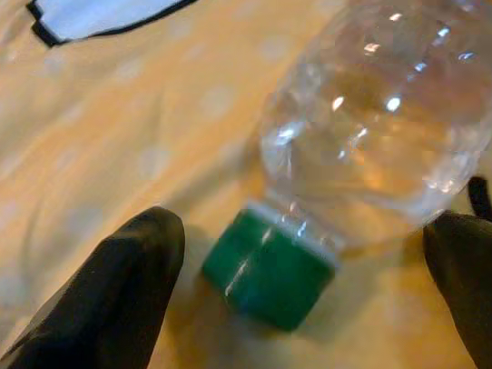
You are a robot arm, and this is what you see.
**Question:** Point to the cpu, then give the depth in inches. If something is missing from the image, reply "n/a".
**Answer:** n/a

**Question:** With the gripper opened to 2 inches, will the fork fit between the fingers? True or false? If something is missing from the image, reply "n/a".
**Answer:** n/a

